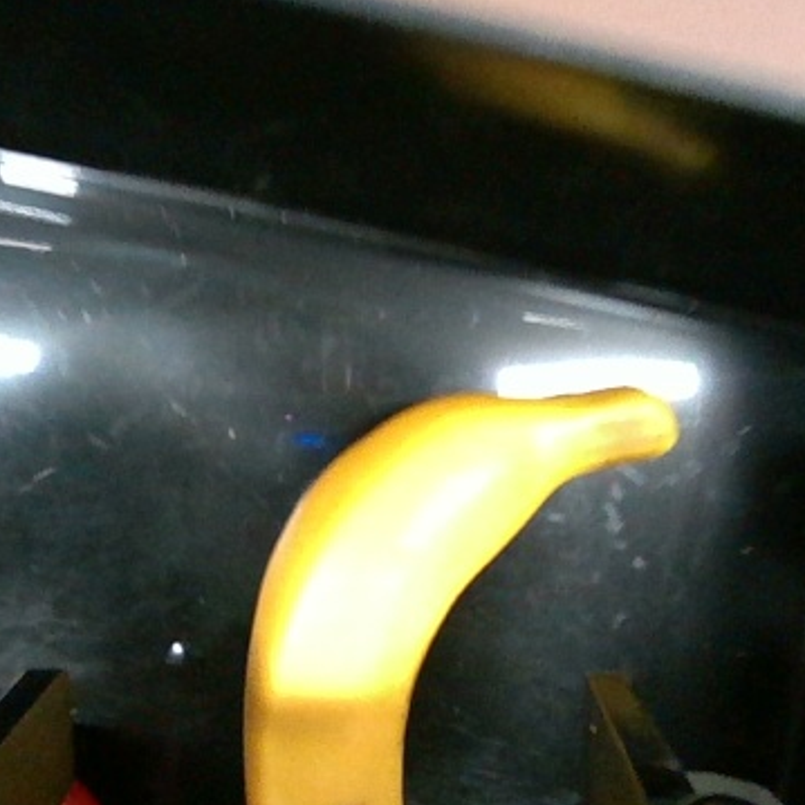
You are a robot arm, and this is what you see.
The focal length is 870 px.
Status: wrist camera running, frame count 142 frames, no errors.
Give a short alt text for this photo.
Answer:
Yellow banana on a glossy black surface
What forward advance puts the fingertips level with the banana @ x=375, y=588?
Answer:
Along the gripper's pointing direction, the banana @ x=375, y=588 lies ahead of the fingertips by 0.006 m.
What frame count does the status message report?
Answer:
142 frames
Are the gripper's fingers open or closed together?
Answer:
Open
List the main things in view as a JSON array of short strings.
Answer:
["yellow banana", "shiny black surface", "gripper fingers"]
